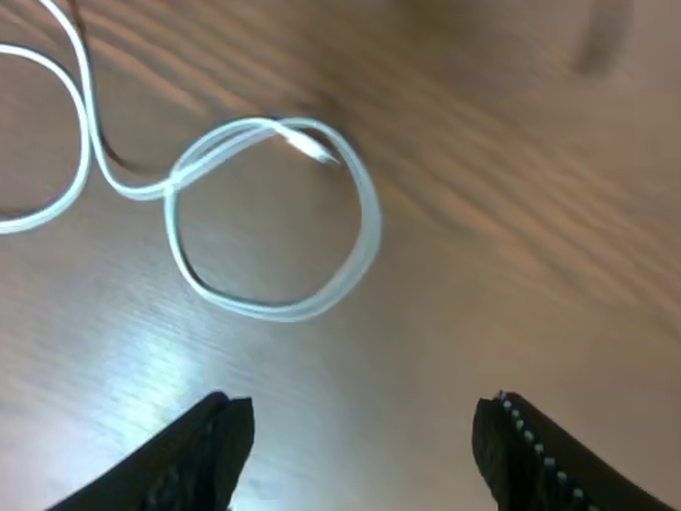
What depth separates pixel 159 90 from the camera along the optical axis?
0.802 ft

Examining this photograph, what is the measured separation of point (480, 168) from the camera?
27.6 centimetres

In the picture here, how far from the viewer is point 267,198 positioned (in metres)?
0.259

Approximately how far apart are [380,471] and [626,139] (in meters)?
0.266

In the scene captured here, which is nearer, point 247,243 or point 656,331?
point 247,243

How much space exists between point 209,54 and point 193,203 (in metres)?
0.079

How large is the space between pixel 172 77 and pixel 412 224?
0.153 metres

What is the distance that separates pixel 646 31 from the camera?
0.924 ft

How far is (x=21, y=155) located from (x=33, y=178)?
0.039 feet

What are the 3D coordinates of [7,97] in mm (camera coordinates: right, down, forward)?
(-164, -78, 235)

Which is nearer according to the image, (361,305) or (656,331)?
(361,305)

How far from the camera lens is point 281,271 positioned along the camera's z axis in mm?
265

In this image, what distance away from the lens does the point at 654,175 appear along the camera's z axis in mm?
295

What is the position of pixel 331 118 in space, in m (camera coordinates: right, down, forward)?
(-0.005, -0.077, 0.259)

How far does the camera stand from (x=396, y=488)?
0.963 ft

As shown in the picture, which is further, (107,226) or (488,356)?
(488,356)

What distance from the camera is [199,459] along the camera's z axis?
0.258ft

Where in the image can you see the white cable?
(280, 220)
